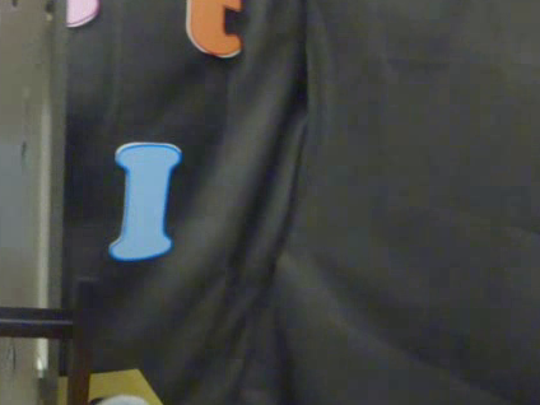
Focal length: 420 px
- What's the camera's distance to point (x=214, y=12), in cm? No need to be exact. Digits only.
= 93
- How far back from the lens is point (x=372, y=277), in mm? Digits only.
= 917
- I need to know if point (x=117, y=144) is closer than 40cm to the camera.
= No.
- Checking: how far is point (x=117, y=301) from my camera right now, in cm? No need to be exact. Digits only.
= 94
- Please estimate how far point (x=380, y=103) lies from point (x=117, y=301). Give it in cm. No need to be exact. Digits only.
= 82
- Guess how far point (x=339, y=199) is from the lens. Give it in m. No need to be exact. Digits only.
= 1.00
